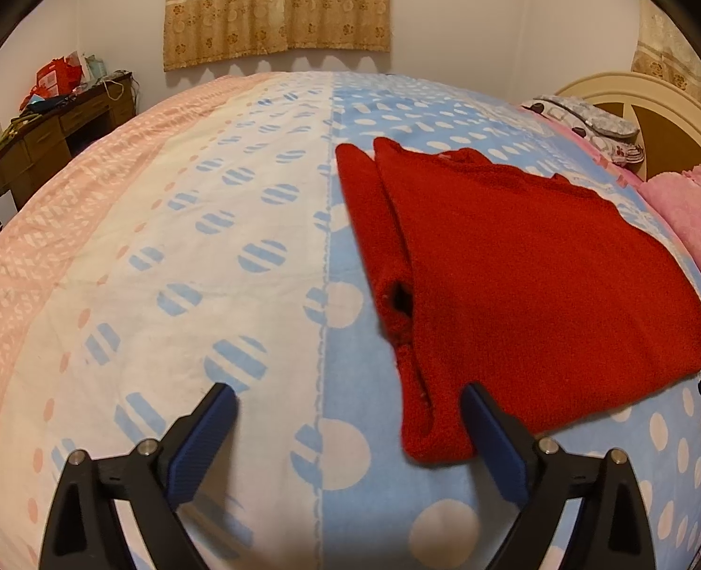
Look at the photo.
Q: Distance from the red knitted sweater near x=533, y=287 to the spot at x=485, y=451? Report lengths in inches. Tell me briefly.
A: Estimated: 4.0 inches.
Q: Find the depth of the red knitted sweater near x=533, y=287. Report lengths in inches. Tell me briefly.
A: Estimated at 5.5 inches.
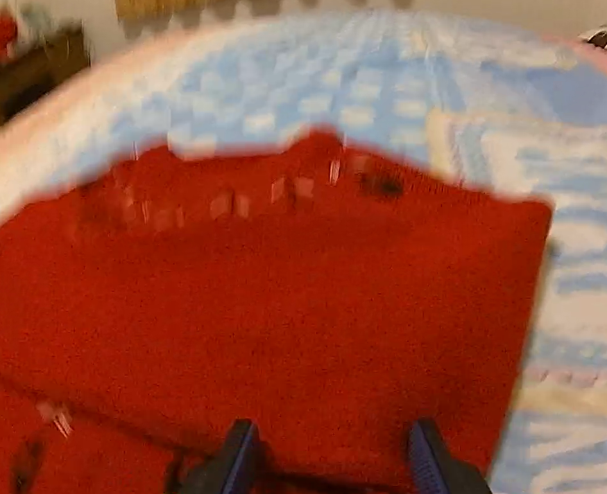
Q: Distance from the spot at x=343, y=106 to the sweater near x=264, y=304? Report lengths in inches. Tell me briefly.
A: Estimated: 9.7 inches.
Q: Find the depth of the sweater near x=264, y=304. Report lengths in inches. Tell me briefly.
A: Estimated at 6.3 inches.
